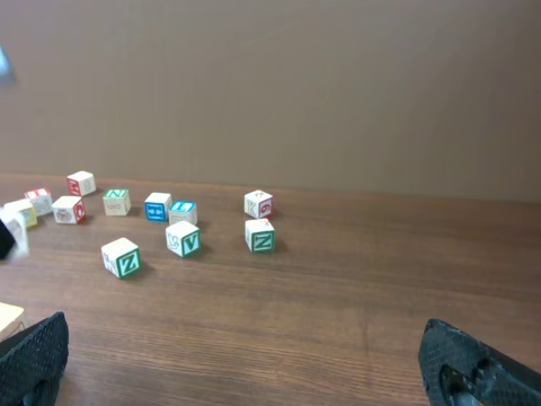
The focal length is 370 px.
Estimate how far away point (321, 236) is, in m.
0.497
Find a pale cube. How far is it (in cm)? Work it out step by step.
Position in the image: (121, 252)
Edges: (105, 266), (138, 249)
Size in pixels = √((138 - 105)² + (266 - 249)²) = 37 px
Actual size ≈ 4.2 cm
Distance from the camera = focal length × actual size / size in pixels = 370 × 4.2 / 37 = 42.0 cm
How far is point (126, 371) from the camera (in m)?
0.301
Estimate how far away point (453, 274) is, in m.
0.423
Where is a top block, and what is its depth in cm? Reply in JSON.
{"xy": [259, 201], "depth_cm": 52.4}
